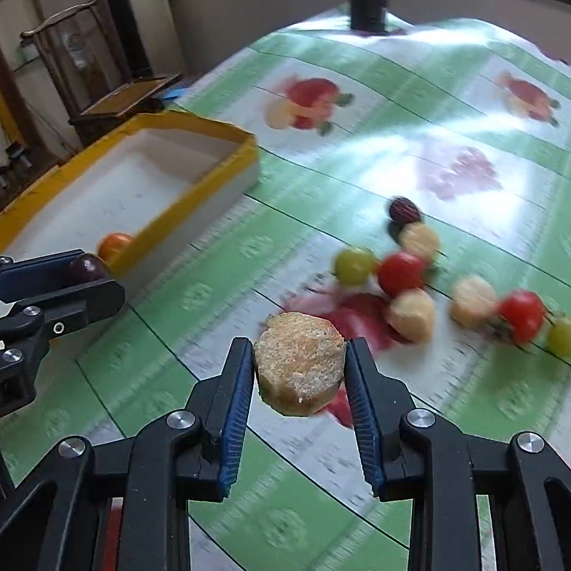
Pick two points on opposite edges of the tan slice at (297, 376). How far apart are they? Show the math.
True span ~ 3.4 cm
Edges: (295, 417), (301, 313)
Span in pixels = sqrt((301 - 295)**2 + (417 - 313)**2) = 104 px
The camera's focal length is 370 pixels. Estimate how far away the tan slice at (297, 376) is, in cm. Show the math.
Depth = focal length * true span / span in pixels = 370 * 3.4 / 104 = 12.1 cm
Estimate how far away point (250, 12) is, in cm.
146.4
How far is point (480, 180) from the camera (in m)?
0.283
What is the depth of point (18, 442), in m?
0.178
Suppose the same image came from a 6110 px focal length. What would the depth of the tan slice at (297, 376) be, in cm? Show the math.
Depth = focal length * true span / span in pixels = 6110 * 3.4 / 104 = 199.8 cm
